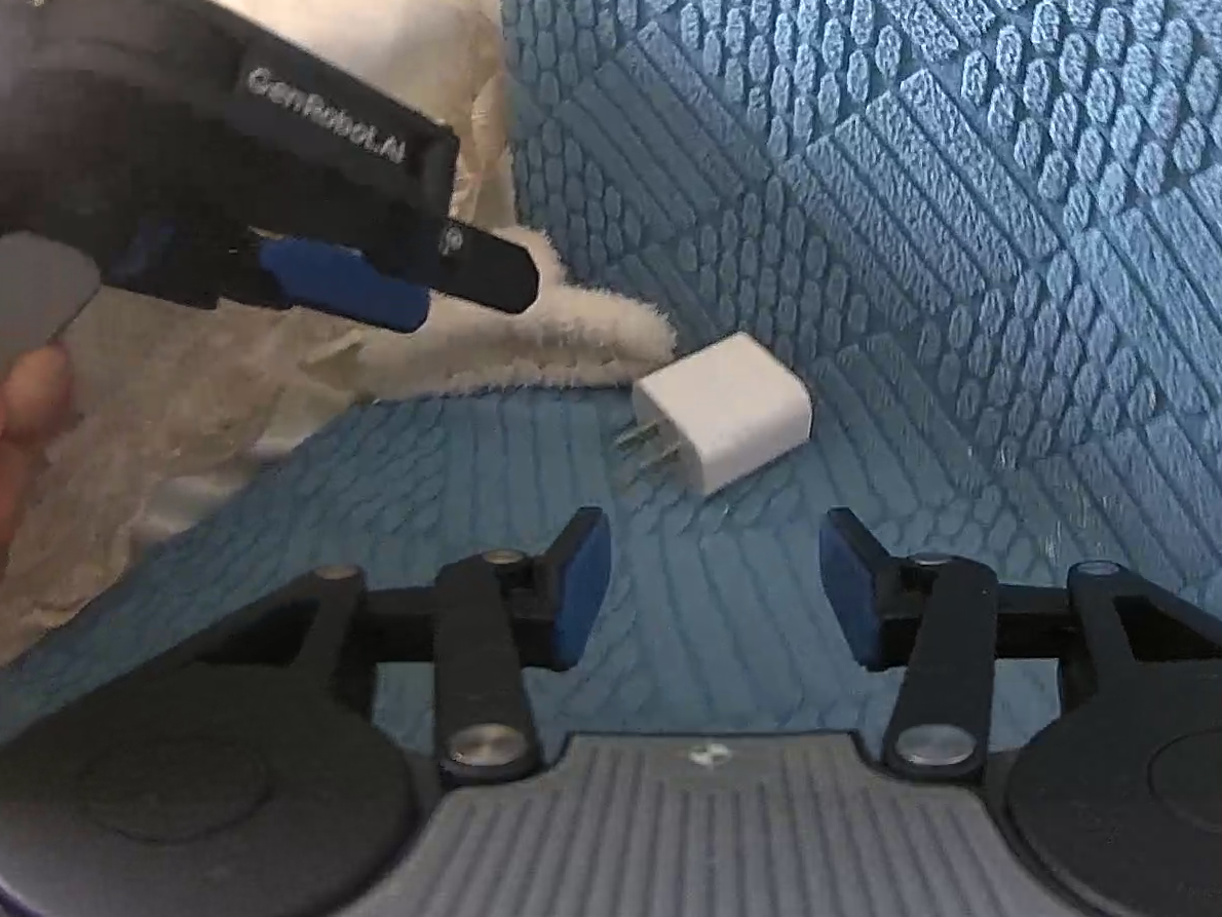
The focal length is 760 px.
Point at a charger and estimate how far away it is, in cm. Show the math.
Position in the image: (727, 410)
Edge pixels: (659, 445), (795, 374)
Size in pixels = √((795 - 659)² + (445 - 374)²) = 153 px
Actual size ≈ 4.8 cm
Depth = focal length · actual size / size in pixels = 760 · 4.8 / 153 = 23.8 cm
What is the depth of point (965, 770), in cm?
5.2
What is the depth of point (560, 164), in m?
0.26
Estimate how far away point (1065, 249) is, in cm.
17.7
